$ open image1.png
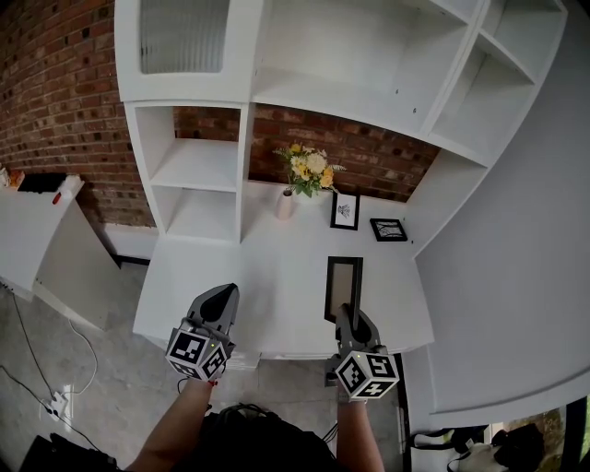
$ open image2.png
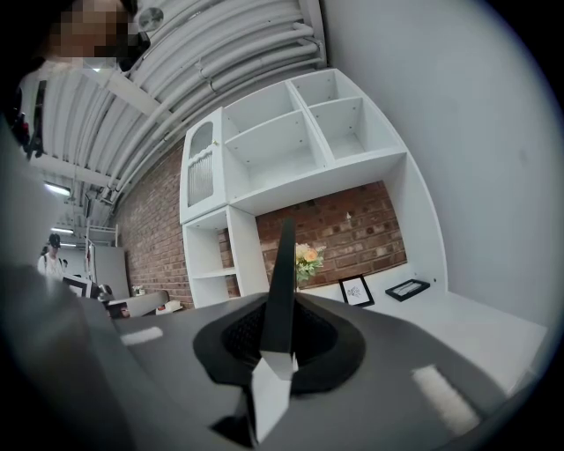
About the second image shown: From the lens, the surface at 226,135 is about 57.6 centimetres away.
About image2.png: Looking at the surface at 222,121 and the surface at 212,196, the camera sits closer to the surface at 212,196.
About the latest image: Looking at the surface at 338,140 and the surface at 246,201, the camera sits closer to the surface at 246,201.
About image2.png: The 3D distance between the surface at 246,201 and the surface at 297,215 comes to 31.8 centimetres.
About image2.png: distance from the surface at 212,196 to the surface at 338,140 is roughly 69.5 centimetres
